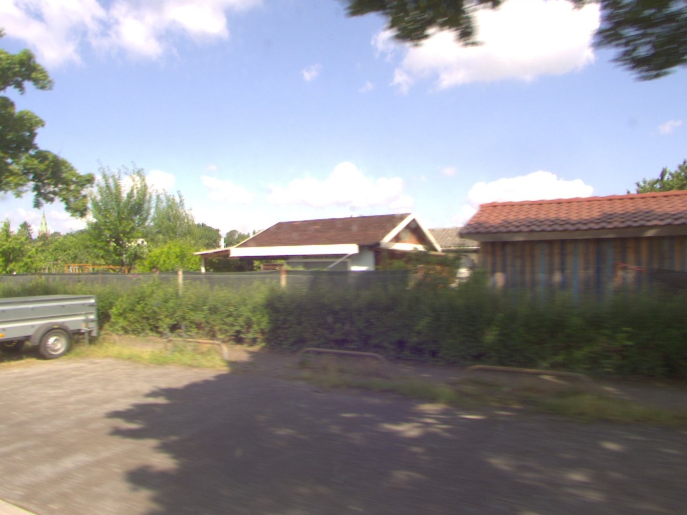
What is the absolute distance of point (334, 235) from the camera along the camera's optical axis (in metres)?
13.4

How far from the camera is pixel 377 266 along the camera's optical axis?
1162 cm

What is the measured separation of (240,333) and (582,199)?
327 inches

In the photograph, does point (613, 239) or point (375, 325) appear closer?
point (375, 325)

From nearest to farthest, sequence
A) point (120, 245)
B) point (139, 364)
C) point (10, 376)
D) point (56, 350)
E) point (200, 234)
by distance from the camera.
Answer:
point (10, 376)
point (139, 364)
point (56, 350)
point (120, 245)
point (200, 234)

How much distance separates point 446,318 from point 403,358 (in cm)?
104

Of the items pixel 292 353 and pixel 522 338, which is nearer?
pixel 522 338

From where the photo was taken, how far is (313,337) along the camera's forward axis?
9798 millimetres

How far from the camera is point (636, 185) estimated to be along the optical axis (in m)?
44.2

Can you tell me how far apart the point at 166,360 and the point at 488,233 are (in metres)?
6.74

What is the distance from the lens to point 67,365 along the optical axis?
815 cm

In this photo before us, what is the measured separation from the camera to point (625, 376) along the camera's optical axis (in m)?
7.51

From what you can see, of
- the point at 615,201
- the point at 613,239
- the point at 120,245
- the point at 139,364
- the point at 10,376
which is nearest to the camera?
the point at 10,376

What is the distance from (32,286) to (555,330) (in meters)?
14.3

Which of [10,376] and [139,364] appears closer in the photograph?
[10,376]

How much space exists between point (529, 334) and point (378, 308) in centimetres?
263

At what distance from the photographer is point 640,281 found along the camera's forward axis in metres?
9.75

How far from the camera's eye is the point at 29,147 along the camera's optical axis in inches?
383

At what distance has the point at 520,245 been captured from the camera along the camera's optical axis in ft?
35.2

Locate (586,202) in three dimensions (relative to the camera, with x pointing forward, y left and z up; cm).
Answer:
(1159, -538, 115)

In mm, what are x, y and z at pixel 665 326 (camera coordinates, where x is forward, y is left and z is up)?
(7280, -4470, -939)

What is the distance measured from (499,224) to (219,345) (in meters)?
6.36

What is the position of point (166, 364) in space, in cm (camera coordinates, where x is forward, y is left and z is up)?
(820, 296, -173)
